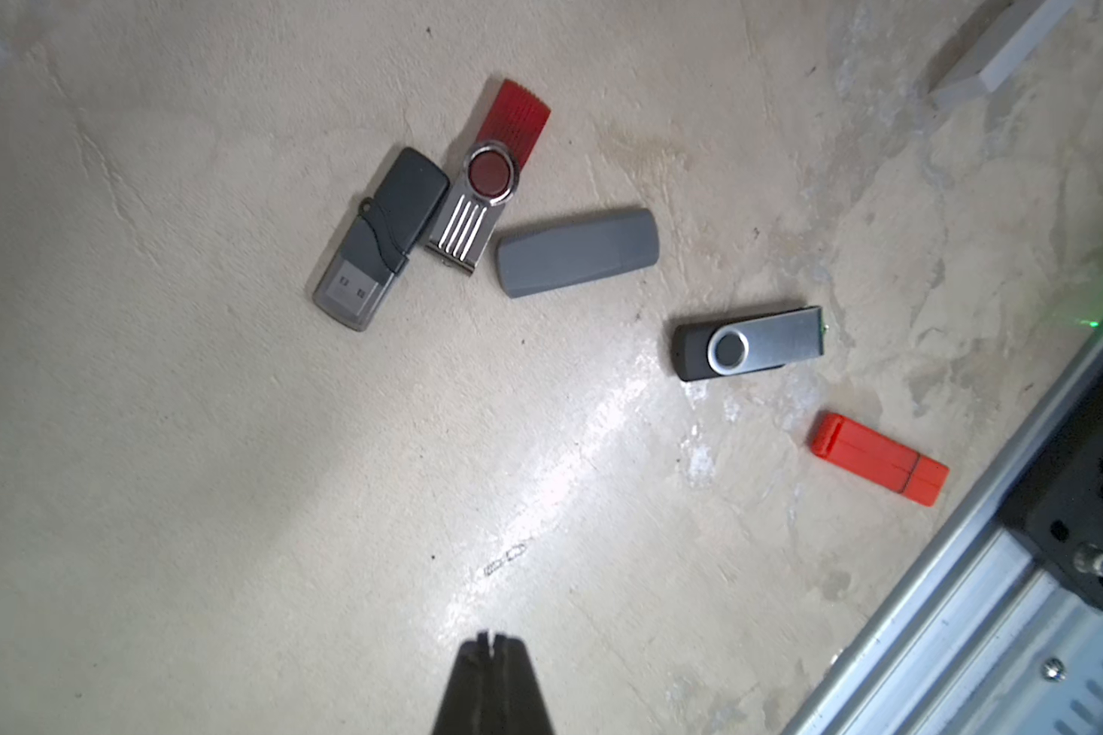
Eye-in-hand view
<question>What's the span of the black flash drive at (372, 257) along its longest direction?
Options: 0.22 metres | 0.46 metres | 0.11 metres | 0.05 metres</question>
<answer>0.05 metres</answer>
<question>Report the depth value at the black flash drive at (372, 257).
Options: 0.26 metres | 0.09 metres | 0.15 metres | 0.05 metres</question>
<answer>0.15 metres</answer>
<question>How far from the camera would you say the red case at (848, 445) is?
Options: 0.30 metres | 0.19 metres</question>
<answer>0.19 metres</answer>
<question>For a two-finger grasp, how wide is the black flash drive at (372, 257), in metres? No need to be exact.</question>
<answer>0.02 metres</answer>
